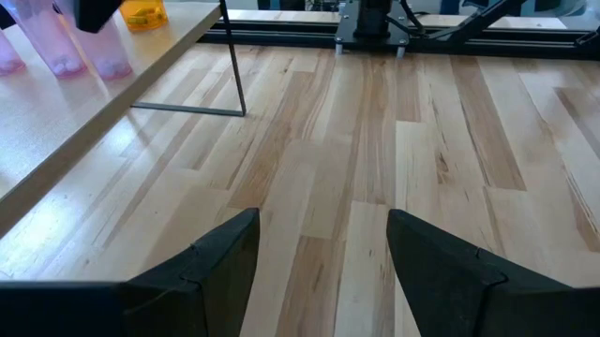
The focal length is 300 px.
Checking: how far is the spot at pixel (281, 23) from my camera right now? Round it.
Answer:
0.62m
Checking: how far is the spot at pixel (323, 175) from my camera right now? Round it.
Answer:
0.34m
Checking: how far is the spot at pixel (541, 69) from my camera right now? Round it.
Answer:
0.47m
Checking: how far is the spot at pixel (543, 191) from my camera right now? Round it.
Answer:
0.31m
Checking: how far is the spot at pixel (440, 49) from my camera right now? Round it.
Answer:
0.52m
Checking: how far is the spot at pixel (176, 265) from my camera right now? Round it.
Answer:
0.06m
